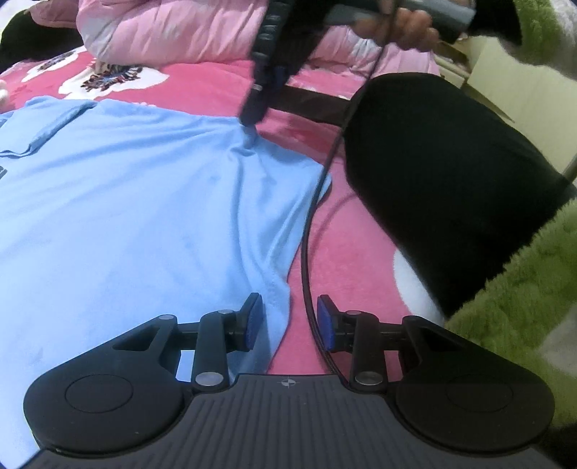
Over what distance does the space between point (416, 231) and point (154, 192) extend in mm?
199

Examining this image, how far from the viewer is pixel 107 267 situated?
138mm

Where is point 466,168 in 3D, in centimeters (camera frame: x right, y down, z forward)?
(11.8, -4.8, 15.1)

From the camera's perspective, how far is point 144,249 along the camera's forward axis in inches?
6.04

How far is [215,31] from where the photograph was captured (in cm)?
32.4

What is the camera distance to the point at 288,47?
0.541 feet

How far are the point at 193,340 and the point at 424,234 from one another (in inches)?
6.64

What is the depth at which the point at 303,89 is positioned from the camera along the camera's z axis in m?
0.326

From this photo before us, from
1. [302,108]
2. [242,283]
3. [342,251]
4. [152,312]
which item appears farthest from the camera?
[302,108]

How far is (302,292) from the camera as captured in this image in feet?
0.541

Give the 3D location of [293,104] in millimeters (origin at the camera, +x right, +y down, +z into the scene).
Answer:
(3, -163, 299)

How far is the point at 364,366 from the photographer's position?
0.221ft

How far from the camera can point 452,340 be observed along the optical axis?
7.4cm

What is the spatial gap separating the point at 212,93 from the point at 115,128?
5.32 inches

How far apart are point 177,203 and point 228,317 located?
11.2 centimetres

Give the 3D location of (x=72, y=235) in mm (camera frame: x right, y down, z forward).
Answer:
(-151, -2, 140)

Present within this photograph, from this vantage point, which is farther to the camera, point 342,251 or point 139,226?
point 342,251

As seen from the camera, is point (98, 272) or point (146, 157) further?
point (146, 157)

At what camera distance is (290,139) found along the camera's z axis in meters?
0.256

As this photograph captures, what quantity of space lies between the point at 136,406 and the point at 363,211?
0.678 feet

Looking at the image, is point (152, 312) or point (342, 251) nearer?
point (152, 312)

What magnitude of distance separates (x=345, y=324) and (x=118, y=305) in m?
0.124

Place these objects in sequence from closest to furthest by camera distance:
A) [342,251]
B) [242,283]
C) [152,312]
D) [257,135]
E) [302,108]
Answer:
1. [152,312]
2. [242,283]
3. [342,251]
4. [257,135]
5. [302,108]
